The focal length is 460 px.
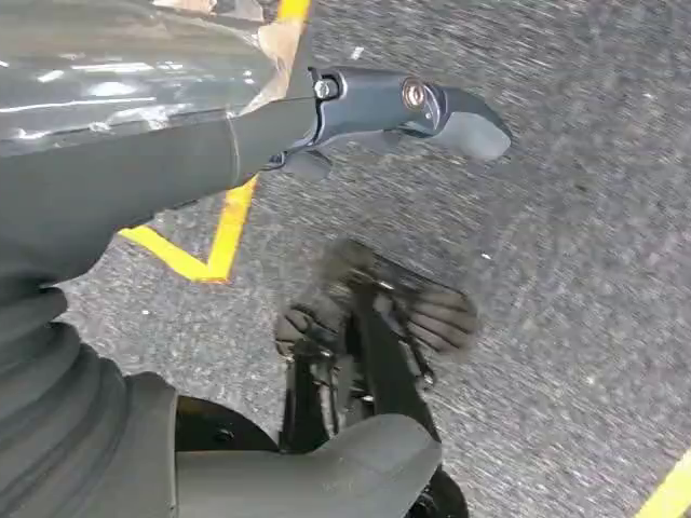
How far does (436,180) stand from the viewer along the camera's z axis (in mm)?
547

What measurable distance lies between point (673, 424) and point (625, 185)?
0.305 m

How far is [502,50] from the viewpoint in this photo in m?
0.478

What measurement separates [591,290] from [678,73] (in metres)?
0.243

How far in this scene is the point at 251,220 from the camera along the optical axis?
2.188 feet

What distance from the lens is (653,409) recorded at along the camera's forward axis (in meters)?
0.523

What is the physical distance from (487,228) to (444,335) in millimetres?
148

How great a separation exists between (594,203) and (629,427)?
29.2cm

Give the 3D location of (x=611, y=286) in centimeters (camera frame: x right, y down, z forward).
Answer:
(30.8, 3.2, 50.2)

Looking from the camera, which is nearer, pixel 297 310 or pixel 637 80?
pixel 637 80

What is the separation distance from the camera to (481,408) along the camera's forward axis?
24.14 inches

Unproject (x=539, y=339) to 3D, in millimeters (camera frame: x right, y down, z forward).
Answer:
(242, 101, 554)

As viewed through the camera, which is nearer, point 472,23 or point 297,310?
point 472,23

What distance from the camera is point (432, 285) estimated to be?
1.890 feet

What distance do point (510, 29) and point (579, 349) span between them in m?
0.377

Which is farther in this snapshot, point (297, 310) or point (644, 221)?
point (297, 310)

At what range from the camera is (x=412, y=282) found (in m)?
0.582

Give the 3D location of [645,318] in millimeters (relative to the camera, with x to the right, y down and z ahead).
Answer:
(347, 70, 497)

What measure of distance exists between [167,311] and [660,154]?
0.722m

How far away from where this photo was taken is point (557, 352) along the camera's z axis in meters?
0.549

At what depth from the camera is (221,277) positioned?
71.7 centimetres
